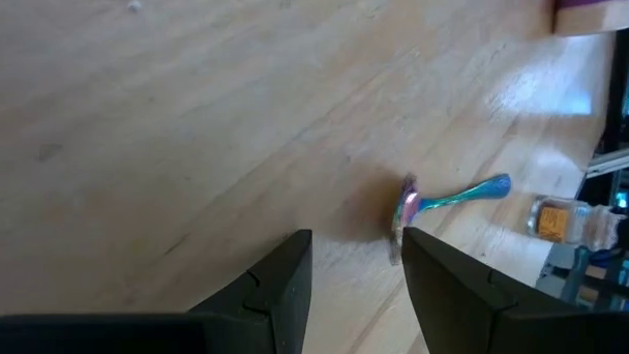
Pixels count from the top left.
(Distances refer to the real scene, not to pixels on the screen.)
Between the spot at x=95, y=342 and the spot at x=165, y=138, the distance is 0.048 m.
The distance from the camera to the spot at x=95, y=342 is 0.036 m.
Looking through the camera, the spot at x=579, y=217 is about 0.273 m away.
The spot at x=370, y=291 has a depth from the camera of 0.142 m.
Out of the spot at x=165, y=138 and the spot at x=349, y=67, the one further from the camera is the spot at x=349, y=67.
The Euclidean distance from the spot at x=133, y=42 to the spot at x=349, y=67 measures 0.065 m.
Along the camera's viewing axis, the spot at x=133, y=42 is 0.069 m out.
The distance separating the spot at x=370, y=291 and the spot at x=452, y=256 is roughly 0.069 m.
